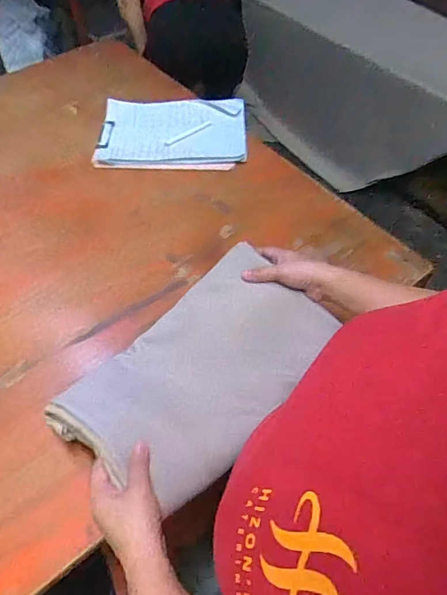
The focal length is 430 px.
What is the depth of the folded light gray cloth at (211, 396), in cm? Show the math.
Edge pixels: (114, 482), (303, 293)
Actual size: about 37.0 cm
Size in the image = sqrt((303 - 114)^2 + (482 - 293)^2) = 267 px
Depth = focal length * actual size / size in the image = 430 * 37.0 / 267 = 59.6 cm
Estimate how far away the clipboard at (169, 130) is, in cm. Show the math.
Edge pixels: (98, 137), (246, 137)
Actual size: about 34.5 cm
Size in the image = 246 - 98 = 148 px
Depth = focal length * actual size / size in the image = 430 * 34.5 / 148 = 100.2 cm
